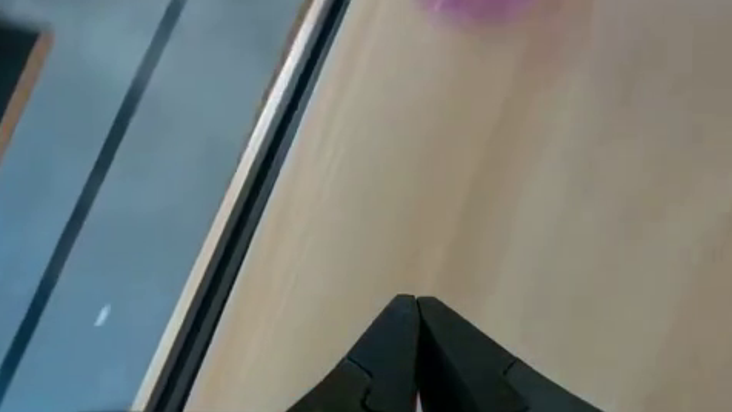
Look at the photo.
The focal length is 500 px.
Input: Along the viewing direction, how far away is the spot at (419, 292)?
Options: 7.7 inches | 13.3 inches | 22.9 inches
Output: 7.7 inches
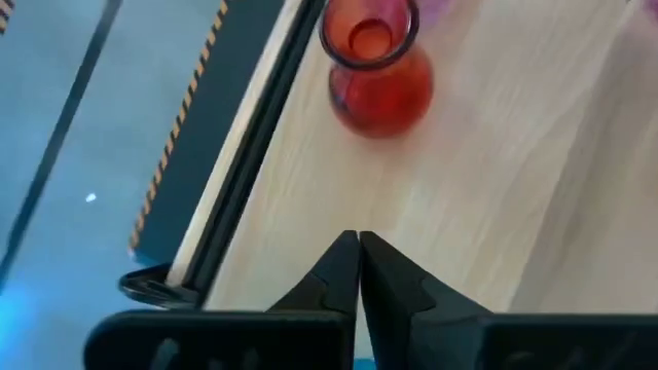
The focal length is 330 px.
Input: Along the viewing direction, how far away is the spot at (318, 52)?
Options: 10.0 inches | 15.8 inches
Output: 10.0 inches
